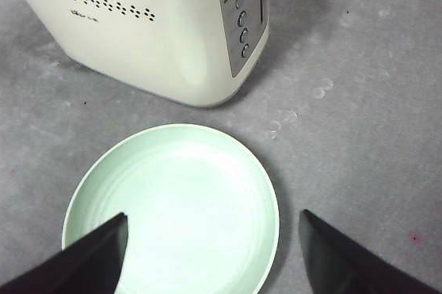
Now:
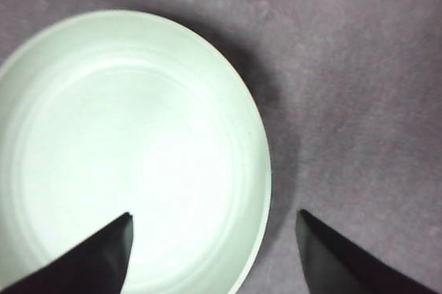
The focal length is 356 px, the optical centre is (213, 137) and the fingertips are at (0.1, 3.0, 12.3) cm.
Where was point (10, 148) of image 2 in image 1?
[99, 202]
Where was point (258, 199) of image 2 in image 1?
[270, 240]
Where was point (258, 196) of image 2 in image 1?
[270, 239]
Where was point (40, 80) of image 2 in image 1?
[129, 161]
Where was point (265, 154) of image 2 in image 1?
[275, 212]
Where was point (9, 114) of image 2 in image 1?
[104, 180]
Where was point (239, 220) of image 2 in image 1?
[255, 256]
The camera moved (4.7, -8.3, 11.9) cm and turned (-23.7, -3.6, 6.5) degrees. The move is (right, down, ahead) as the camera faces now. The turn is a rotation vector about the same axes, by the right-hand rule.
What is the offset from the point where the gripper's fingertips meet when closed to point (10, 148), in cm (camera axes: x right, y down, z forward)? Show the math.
In image 1: (99, 202)
Lens distortion: small
Without the rotation = (99, 202) rotated by (23.7, 3.6, -6.5) degrees = (123, 64)
Disparity in x = 123 − 10 = 113 px
Pixels from centre = 123 − 213 = -90 px
Depth = (focal length × move right − pixels from centre × move ahead) ÷ disparity = (356 × 4.7 − (-90) × 11.9) ÷ 113 = (1673.2 − (-1071)) ÷ 113 = 2744.2 ÷ 113 = 24.3 cm
Right of the camera ≈ -13.7 cm
Down from the camera ≈ 0.8 cm
From the fingertips = (right, down, depth) − fingertips = (-13.7, 0.8, 24.3) − (0.1, 3.0, 12.3) = (-13.8, -2.2, 12.0) cm
Between the fingers? no
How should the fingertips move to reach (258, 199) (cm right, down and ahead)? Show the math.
In image 1: (270, 240)
Lens distortion: small
Without the rotation = (270, 240) rotated by (23.7, 3.6, -6.5) degrees = (294, 82)
Disparity in y = 82 − 199 = -117 px
Pixels from centre = 82 − 137 = -55 px
Depth = (focal length × move down − pixels from centre × move ahead) ÷ disparity = (356 × (-8.3) − (-55) × 11.9) ÷ (-117) = (-2954.8 − (-654.5)) ÷ (-117) = -2300.3 ÷ (-117) = 19.7 cm
Right of the camera = (x − centre x) × depth ÷ focal length = (258 − 213) × 19.7 ÷ 356 = 2.5 cm
Down from the camera = (y − centre y) × depth ÷ focal length = (199 − 137) × 19.7 ÷ 356 = 3.4 cm
From the fingertips = (right, down, depth) − fingertips = (2.5, 3.4, 19.7) − (0.1, 3.0, 12.3) = (2.4, 0.4, 7.4) cm
Between the fingers? no
